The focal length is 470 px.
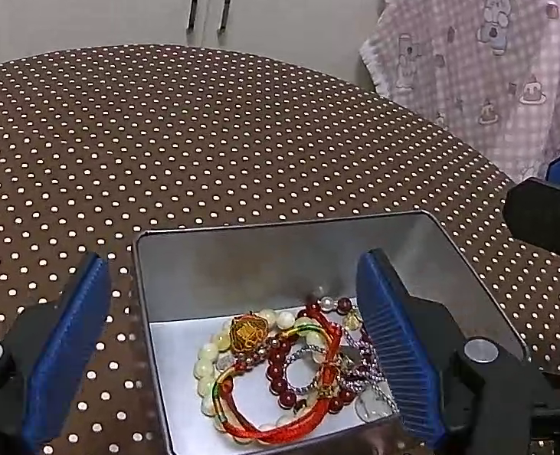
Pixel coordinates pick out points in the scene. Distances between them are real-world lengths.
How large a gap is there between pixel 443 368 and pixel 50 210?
23.8 cm

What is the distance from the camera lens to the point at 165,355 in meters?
0.207

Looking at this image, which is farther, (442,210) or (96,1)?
(96,1)

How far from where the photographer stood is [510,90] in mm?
775

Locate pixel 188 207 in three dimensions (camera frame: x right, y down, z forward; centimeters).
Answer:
(-5.5, -1.1, 28.5)

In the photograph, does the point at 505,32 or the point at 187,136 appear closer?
the point at 187,136

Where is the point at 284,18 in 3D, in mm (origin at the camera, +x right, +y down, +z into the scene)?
(16, -451, 956)

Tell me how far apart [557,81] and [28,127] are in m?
0.796

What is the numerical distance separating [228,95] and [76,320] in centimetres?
33.4

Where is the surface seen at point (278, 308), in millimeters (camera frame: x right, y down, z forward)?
(0, 42, 241)

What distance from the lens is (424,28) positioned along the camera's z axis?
3.170 feet

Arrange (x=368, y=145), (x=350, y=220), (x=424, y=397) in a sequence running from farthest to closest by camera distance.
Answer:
1. (x=368, y=145)
2. (x=350, y=220)
3. (x=424, y=397)

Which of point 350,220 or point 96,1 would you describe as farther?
point 96,1

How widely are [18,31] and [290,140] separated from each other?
733 millimetres

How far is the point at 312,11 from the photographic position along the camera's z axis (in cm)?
96.8

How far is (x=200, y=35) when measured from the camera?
0.924 metres

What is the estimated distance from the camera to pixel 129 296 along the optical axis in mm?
226

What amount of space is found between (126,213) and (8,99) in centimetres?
15.8

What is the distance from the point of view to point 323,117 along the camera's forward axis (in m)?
0.403

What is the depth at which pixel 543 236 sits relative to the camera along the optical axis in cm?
11.9

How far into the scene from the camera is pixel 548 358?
25.7cm

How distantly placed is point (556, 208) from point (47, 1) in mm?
931

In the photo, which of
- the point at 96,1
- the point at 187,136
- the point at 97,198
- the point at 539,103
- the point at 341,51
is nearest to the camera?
the point at 97,198
